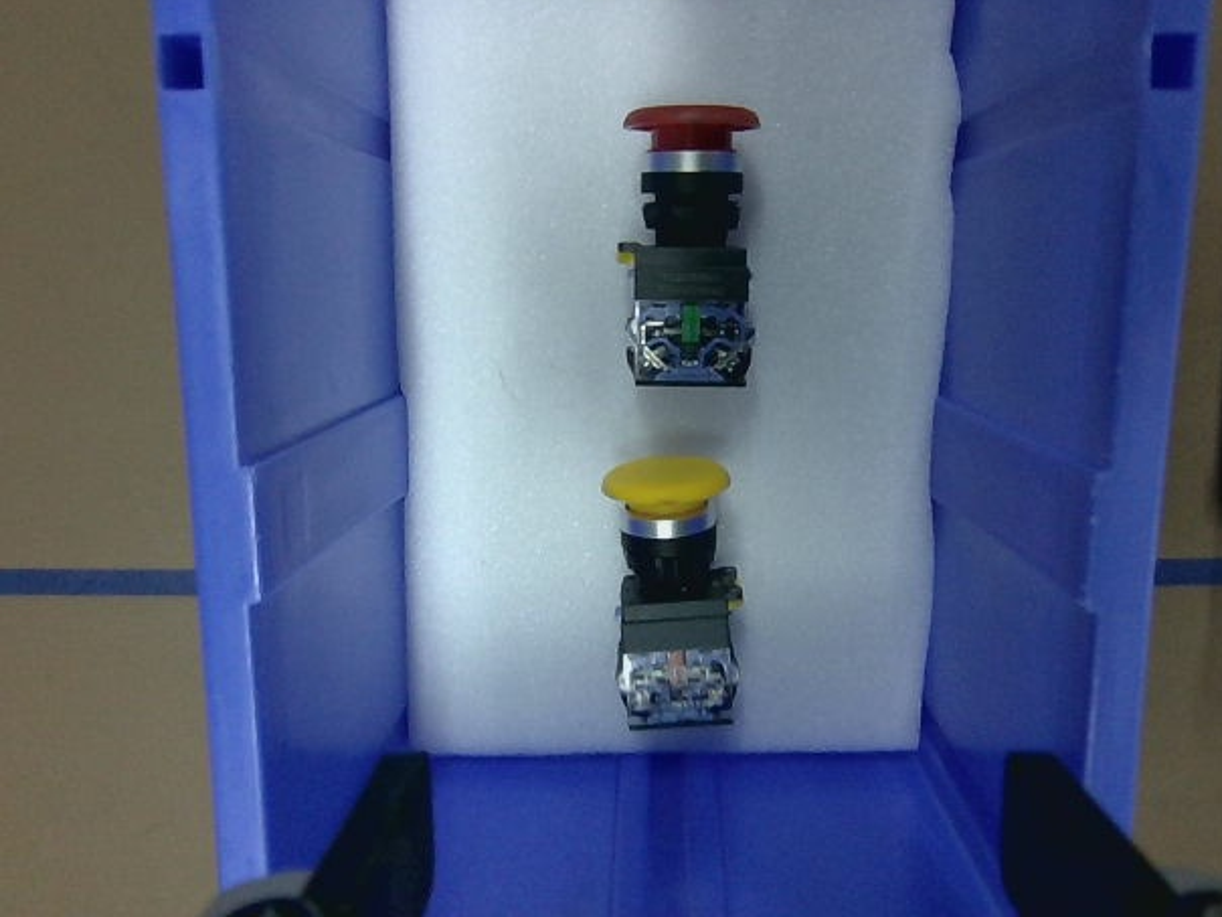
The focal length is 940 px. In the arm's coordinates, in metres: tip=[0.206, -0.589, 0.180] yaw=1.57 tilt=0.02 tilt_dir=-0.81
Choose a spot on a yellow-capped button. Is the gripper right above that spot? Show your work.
Yellow-capped button: pixel (672, 486)
Where the gripper would land: (701, 574)
Gap right in the image ≈ -0.008 m
Gap up in the image ≈ 0.027 m
Image right, in the arm's axes = (cos(yaw), sin(yaw)) = (cos(1.57), sin(1.57)) = (0.001, 1.000)
Image up, in the arm's axes = (-sin(yaw), cos(yaw)) = (-1.000, 0.001)
Move = gap right × image right + gap up × image up = -0.008 × (0.001, 1.000) + 0.027 × (-1.000, 0.001) = (-0.027, -0.008) m
Target = tip + move = (0.206, -0.589) + (-0.027, -0.008) = (0.179, -0.597) m
Length of the move = √((-0.027)² + (-0.008)²) = 0.028 m
Lined up (within 0.02 m)? 0.028 ≥ 0.02, so no
